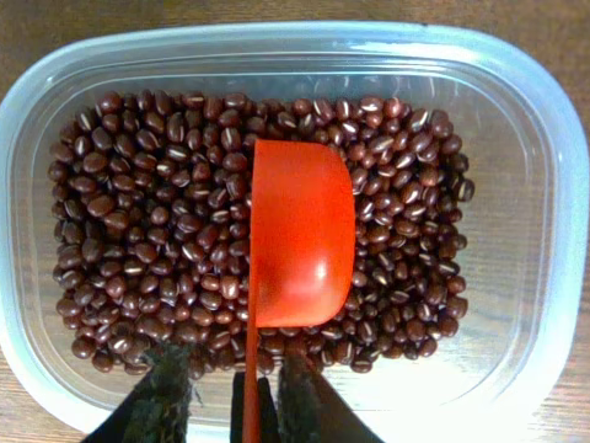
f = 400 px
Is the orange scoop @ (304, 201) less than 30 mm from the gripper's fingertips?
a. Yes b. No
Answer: b
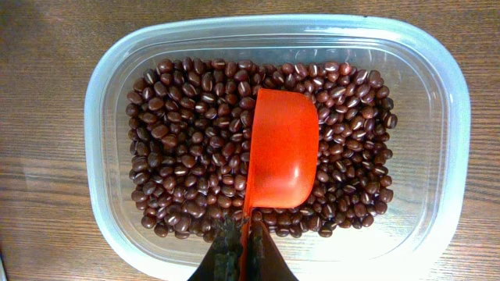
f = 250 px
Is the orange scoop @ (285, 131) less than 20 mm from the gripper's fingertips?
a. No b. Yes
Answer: a
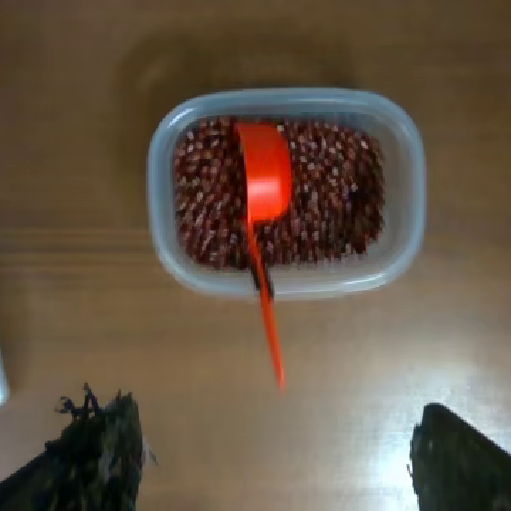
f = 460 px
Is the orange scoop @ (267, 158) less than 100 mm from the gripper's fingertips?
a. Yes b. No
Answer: b
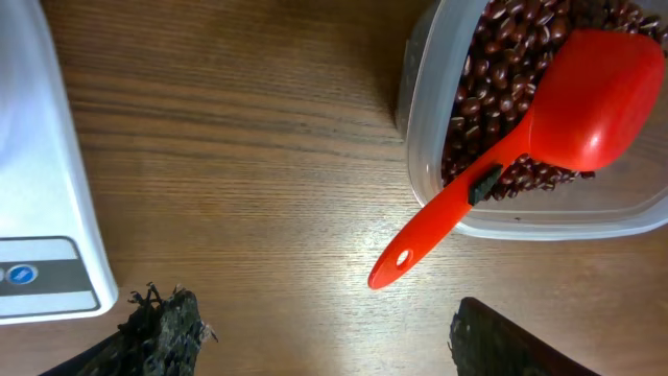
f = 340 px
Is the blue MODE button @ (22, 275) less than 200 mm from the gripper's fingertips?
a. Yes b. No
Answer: a
